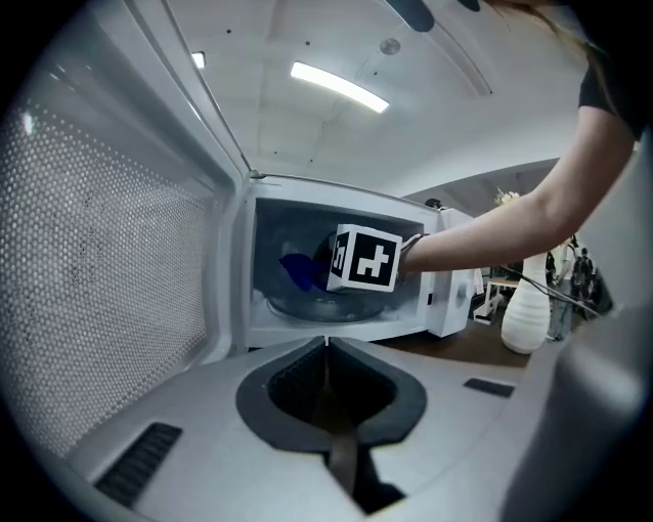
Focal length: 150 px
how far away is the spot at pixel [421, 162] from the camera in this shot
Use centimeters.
About 233.3 cm
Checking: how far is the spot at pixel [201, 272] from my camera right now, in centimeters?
About 10.9 cm
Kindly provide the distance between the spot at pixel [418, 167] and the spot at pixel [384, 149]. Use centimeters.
About 111.1 cm
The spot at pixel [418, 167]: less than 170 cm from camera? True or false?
False
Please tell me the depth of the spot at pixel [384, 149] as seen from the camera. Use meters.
About 3.045 m
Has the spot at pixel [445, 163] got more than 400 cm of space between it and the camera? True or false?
False
